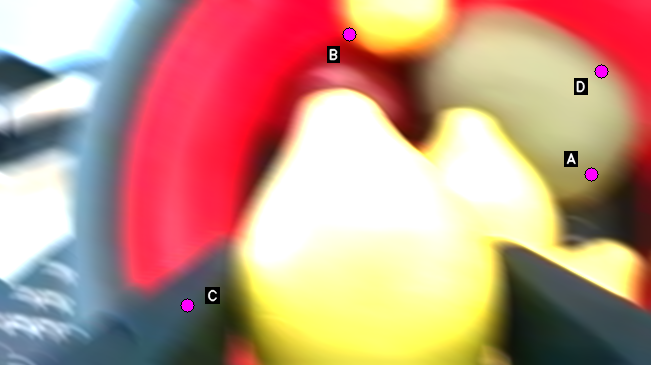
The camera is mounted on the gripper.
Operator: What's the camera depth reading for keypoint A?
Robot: 17.9 centimeters.
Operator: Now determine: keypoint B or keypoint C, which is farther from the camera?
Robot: Keypoint B.
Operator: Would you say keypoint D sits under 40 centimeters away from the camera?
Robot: Yes.
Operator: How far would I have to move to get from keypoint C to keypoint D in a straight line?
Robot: 14.5 centimeters.
